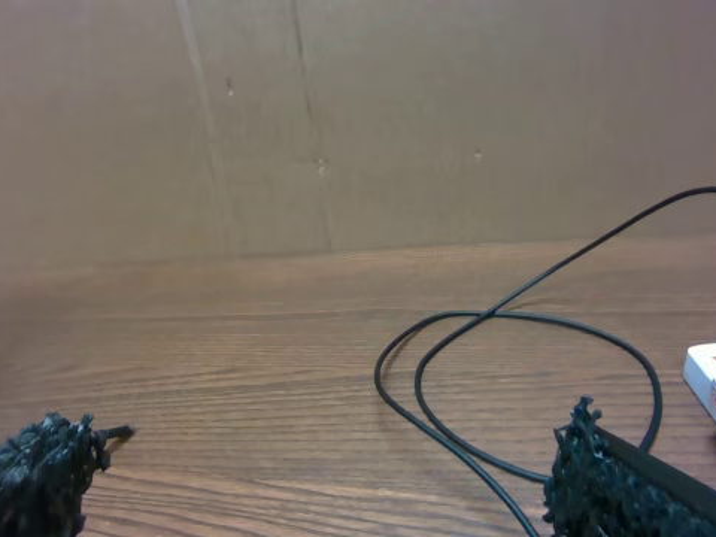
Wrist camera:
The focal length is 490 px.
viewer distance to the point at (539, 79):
52.6 cm.
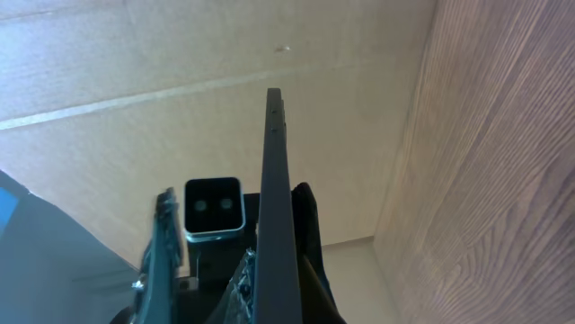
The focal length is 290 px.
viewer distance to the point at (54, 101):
45.4 cm.
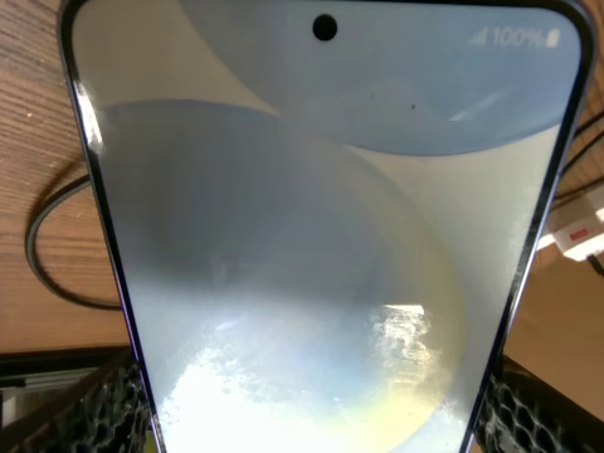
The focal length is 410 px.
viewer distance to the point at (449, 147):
6.2 cm.
